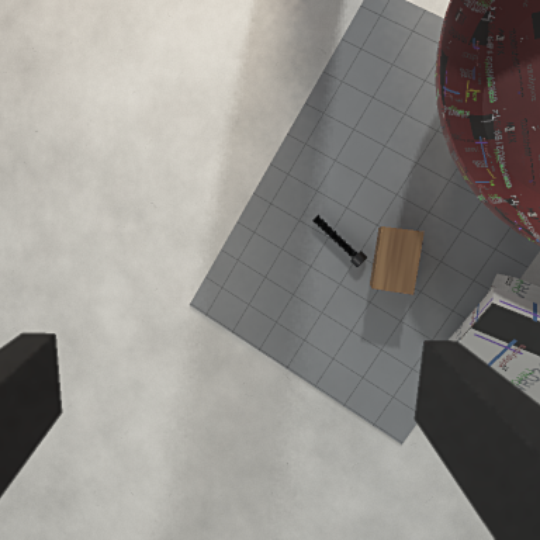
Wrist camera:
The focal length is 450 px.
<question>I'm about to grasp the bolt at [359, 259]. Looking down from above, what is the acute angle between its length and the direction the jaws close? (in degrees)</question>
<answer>43</answer>
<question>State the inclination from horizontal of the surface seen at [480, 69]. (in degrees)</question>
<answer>45</answer>
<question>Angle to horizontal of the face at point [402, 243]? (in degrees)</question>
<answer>0</answer>
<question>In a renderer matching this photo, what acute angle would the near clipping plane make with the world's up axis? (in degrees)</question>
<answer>80</answer>
